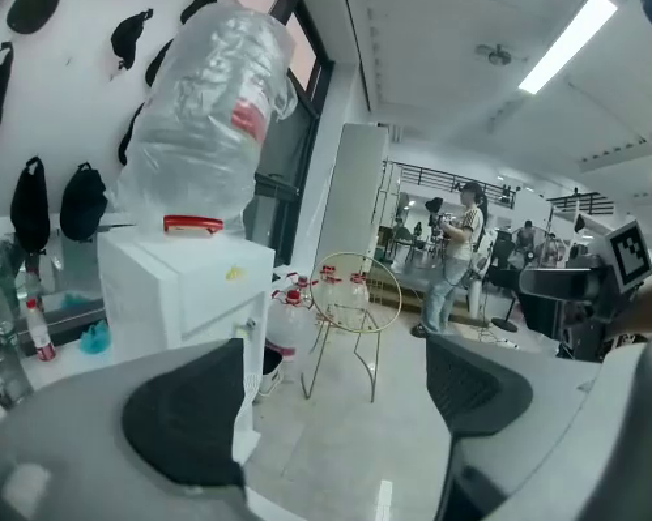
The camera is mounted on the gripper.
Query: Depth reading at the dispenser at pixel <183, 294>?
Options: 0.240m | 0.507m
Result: 0.240m
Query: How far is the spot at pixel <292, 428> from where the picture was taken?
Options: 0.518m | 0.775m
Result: 0.775m
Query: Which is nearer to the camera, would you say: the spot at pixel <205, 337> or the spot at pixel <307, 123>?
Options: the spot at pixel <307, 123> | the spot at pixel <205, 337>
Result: the spot at pixel <205, 337>
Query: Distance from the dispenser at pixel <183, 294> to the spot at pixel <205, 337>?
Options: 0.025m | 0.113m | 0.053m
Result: 0.113m
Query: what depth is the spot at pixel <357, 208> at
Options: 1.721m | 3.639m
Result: 1.721m
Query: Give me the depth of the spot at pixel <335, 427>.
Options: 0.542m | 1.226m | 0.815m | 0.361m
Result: 0.815m
